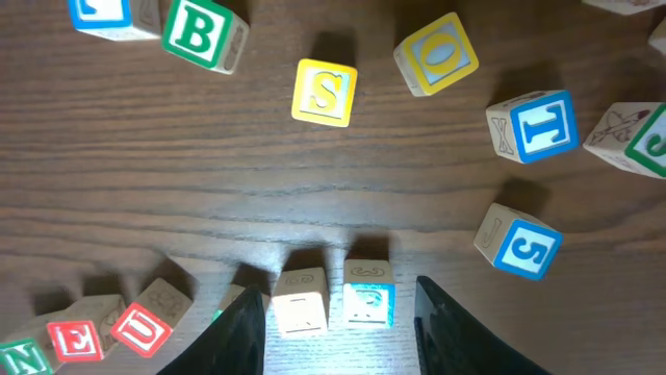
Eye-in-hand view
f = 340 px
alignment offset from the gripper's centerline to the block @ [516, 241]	right 4.0in and down 1.3in
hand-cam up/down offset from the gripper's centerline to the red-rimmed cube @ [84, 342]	down 4.2in
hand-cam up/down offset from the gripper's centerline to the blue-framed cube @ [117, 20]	up 3.0in
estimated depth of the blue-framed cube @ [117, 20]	6.5in
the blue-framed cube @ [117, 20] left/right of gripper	left
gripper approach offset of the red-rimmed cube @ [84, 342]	3.1in
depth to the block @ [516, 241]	7.3in
